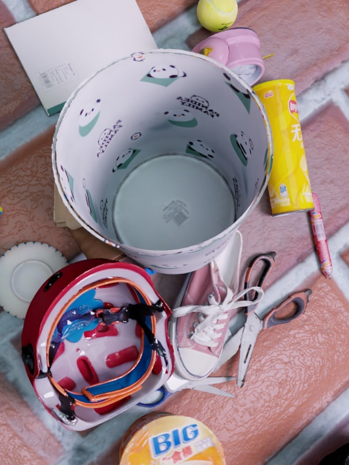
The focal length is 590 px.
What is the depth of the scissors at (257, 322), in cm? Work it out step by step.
Edge pixels: (311, 289), (235, 381)
Real span across the view: about 19.0 cm
Span in pixels = sqrt((311 - 235)^2 + (381 - 289)^2) = 119 px
Depth = focal length * real span / span in pixels = 590 * 19.0 / 119 = 94.2 cm
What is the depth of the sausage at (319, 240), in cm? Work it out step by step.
Edge pixels: (312, 193), (328, 277)
Real span across the view: about 14.3 cm
Span in pixels = sqrt((328 - 312)^2 + (277 - 193)^2) = 86 px
Depth = focal length * real span / span in pixels = 590 * 14.3 / 86 = 98.1 cm
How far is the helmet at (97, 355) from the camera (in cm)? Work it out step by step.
Edge pixels: (92, 258), (91, 428)
Real span across the view: about 23.2 cm
Span in pixels = sqrt((92 - 91)^2 + (428 - 258)^2) = 170 px
Depth = focal length * real span / span in pixels = 590 * 23.2 / 170 = 80.5 cm
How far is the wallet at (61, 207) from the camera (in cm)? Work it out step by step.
Edge pixels: (54, 187), (80, 228)
Real span across the view: about 6.9 cm
Span in pixels = sqrt((80 - 54)^2 + (228 - 187)^2) = 49 px
Depth = focal length * real span / span in pixels = 590 * 6.9 / 49 = 83.1 cm
